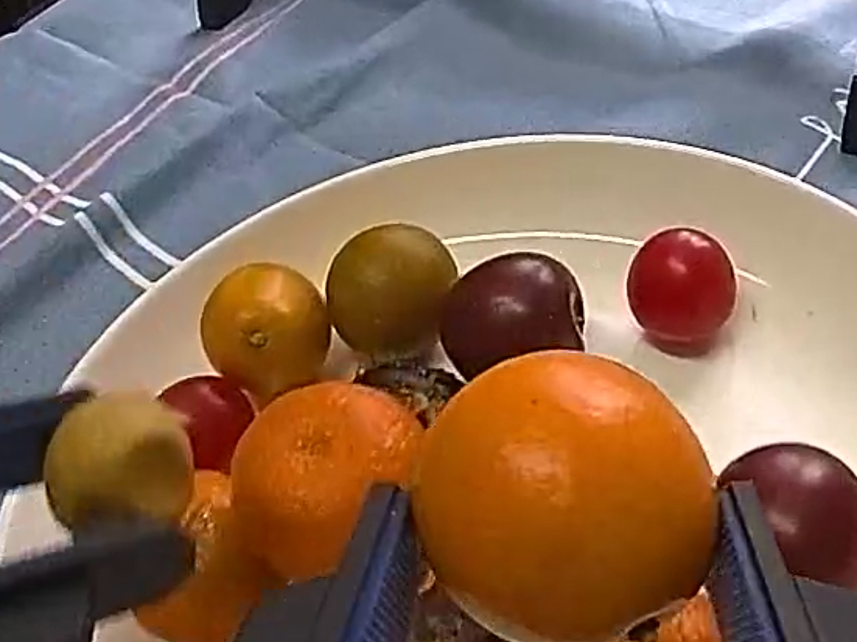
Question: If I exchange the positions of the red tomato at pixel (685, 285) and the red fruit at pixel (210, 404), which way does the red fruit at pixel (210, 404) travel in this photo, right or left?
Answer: right

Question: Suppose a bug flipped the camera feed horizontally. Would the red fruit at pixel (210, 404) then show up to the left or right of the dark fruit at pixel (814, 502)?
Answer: right

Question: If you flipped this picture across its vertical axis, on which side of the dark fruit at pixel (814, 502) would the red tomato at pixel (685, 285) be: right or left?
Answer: right

